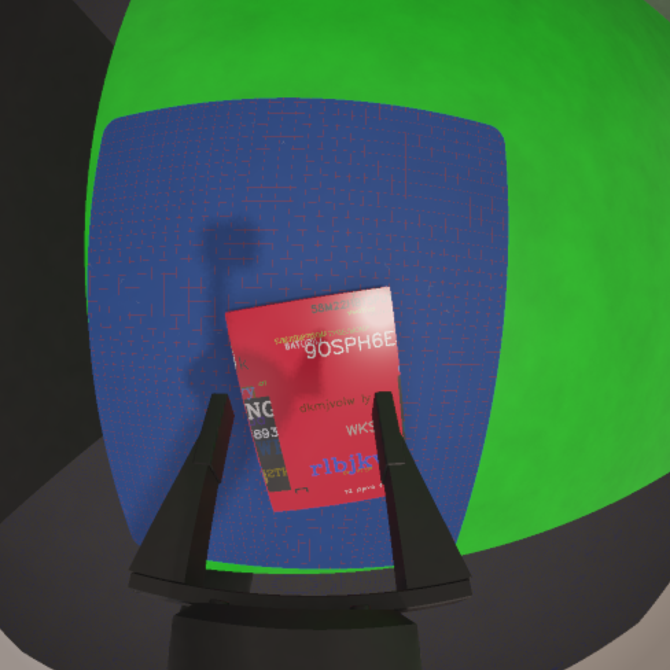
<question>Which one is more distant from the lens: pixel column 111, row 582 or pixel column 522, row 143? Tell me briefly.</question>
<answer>Farther: pixel column 111, row 582</answer>
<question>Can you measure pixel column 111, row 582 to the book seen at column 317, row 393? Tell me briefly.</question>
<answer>approx 1.905 m</answer>
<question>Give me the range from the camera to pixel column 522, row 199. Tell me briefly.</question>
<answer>The camera is 0.243 m from pixel column 522, row 199.</answer>
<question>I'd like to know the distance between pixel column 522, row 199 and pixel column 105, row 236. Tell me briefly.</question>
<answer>~0.364 m</answer>
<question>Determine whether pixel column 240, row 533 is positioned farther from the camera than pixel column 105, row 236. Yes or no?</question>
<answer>yes</answer>
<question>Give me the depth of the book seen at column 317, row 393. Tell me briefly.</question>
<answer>Roughly 0.242 m from the viewpoint.</answer>
